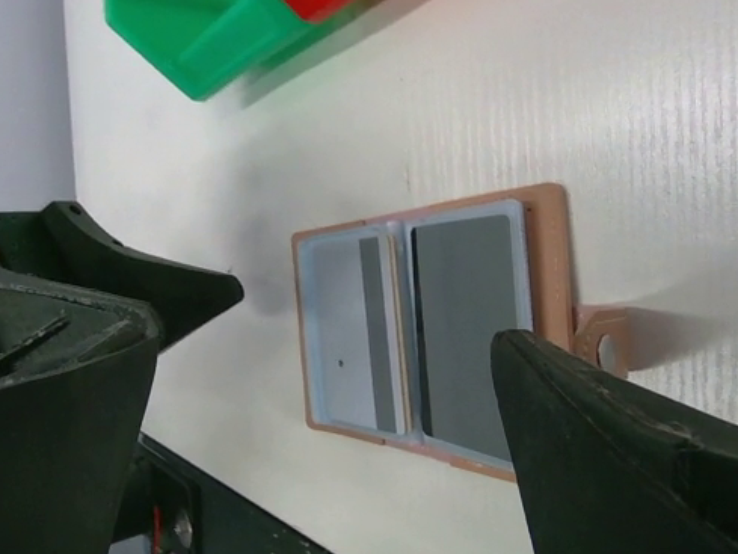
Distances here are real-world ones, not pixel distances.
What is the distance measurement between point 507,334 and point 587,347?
0.207 ft

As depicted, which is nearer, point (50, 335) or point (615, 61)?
point (615, 61)

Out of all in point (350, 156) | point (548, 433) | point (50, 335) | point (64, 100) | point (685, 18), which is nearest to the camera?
point (548, 433)

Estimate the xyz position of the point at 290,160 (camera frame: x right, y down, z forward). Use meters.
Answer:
(-0.043, -0.064, 0.322)

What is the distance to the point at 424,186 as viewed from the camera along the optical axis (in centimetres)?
24.5

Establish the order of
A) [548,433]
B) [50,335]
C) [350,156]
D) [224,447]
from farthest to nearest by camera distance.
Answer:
[224,447]
[350,156]
[50,335]
[548,433]

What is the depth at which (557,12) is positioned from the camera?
194 mm

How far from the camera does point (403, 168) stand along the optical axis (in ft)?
0.833

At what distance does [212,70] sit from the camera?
0.310 meters

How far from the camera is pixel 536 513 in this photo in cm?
12.1

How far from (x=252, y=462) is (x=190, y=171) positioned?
0.690ft

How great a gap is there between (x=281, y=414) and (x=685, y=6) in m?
0.279

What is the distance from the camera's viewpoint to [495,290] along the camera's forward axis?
212mm

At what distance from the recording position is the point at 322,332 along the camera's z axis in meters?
0.295

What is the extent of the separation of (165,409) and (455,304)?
1.188ft

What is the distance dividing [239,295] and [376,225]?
0.077 metres

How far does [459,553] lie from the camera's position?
248 millimetres

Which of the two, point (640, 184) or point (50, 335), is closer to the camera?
point (640, 184)

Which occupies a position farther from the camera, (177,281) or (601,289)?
(177,281)

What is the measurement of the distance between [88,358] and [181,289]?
0.180 metres

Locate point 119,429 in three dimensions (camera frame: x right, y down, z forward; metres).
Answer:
(-0.052, 0.032, 0.122)

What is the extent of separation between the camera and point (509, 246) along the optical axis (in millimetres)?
208

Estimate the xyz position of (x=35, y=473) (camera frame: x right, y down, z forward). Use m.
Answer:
(-0.050, 0.030, 0.086)
